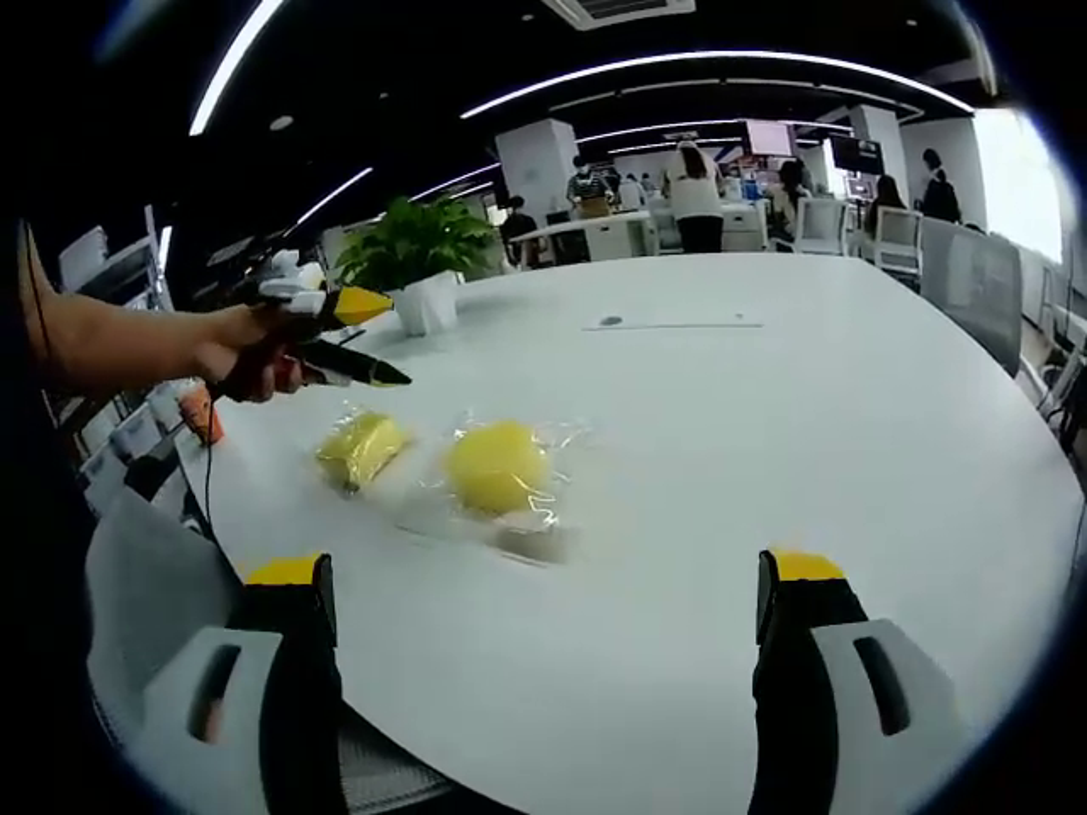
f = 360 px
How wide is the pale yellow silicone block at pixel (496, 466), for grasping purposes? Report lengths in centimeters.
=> 8.1 centimeters
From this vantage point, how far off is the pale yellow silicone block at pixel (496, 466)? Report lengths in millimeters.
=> 268 millimeters
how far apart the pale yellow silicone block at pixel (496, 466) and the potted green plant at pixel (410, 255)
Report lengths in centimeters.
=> 59.2 centimeters
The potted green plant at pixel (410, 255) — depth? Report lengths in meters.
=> 0.670 meters
